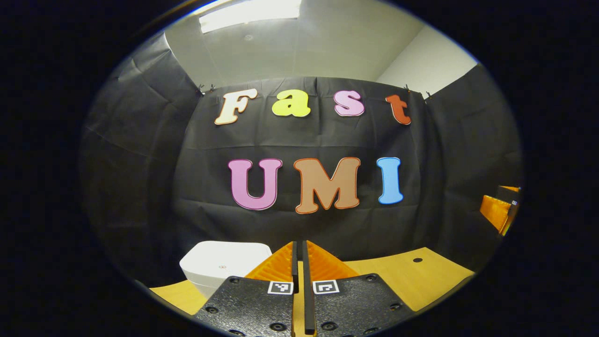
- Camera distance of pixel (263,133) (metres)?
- About 0.787 metres.
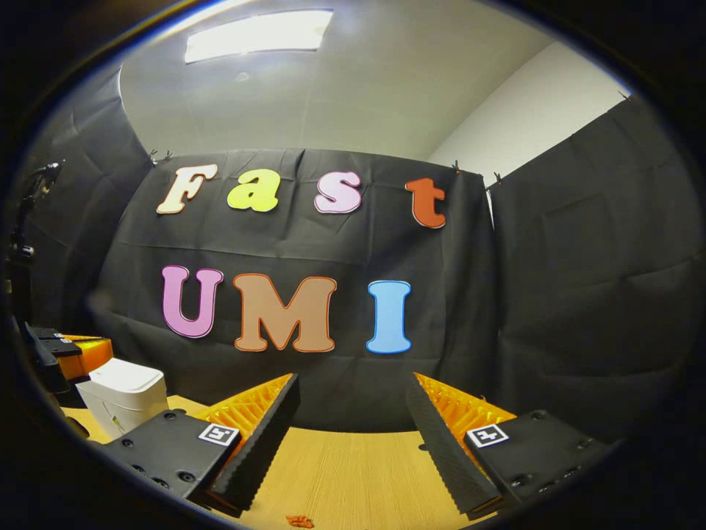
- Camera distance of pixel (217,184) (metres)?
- About 0.949 metres.
